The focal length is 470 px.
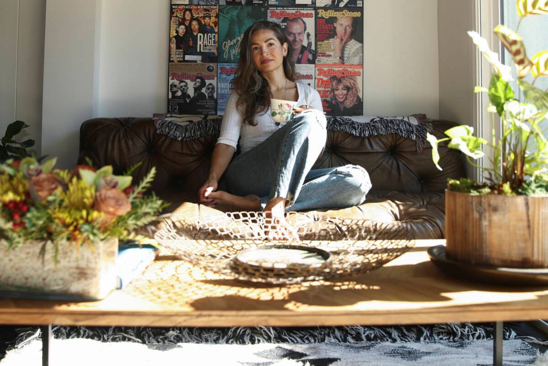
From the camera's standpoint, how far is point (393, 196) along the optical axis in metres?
1.95

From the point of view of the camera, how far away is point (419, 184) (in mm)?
2156

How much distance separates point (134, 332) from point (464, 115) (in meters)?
1.80

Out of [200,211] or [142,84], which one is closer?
[200,211]

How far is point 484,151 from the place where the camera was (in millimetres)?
2059

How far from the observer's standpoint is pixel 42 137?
231 centimetres

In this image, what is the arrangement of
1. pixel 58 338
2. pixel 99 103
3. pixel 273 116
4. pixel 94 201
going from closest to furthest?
pixel 94 201, pixel 58 338, pixel 273 116, pixel 99 103

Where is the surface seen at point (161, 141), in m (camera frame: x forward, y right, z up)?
(2.11, -0.50, 0.19)

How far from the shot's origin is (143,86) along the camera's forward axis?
8.18ft

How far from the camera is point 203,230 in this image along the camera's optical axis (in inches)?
44.2

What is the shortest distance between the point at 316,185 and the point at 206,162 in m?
0.62

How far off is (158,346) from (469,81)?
1.80 metres

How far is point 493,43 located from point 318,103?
2.66ft

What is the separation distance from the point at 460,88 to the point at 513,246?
179cm

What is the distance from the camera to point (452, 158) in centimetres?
214

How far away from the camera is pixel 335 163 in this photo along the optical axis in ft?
6.99

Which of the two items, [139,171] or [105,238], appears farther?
[139,171]

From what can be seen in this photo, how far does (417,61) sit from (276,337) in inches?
73.7

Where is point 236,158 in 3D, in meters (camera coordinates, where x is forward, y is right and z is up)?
(1.97, -0.16, 0.10)

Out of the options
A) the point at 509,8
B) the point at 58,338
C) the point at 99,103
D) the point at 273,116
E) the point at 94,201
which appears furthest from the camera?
the point at 99,103

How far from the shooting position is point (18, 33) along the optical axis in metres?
2.39

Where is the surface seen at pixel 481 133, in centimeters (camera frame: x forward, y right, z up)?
(212, 93, 22)

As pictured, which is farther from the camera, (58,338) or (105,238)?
(58,338)
